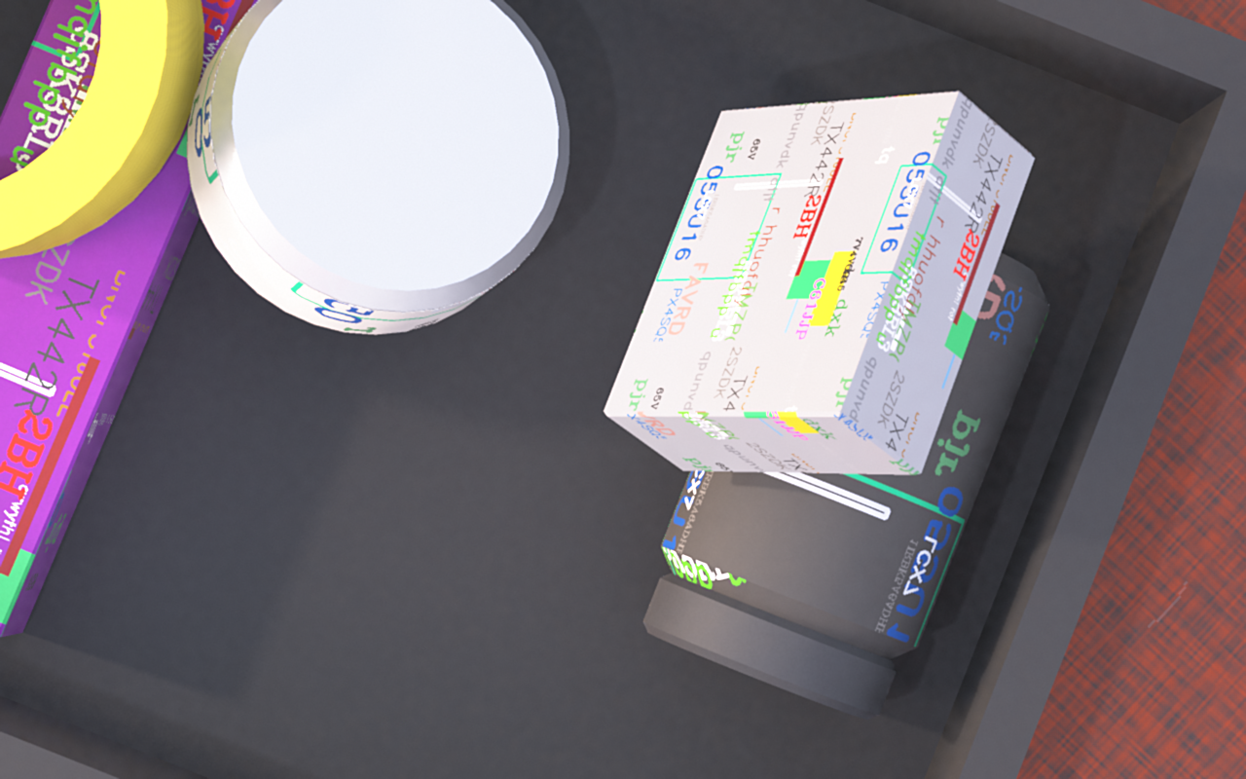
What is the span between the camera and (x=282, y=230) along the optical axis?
850 millimetres

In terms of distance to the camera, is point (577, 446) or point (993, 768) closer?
point (993, 768)

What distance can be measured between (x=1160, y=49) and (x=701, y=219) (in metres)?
0.111

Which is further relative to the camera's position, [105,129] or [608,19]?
[608,19]

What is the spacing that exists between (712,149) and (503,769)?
0.165 metres

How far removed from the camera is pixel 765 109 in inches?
33.87

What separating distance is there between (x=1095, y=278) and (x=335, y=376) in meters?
0.188

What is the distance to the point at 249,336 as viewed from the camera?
0.925 m

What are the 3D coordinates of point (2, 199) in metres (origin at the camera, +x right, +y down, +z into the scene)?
(-0.138, -0.042, 0.841)

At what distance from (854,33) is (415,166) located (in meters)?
0.128

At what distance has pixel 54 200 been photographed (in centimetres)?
84.0

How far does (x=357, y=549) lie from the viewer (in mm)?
924

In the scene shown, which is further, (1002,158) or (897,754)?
(897,754)

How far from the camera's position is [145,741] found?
0.922 meters

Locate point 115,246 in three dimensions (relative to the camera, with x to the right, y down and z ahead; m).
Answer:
(-0.120, -0.034, 0.891)

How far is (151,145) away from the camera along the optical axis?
858 millimetres

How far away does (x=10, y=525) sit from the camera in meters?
0.889
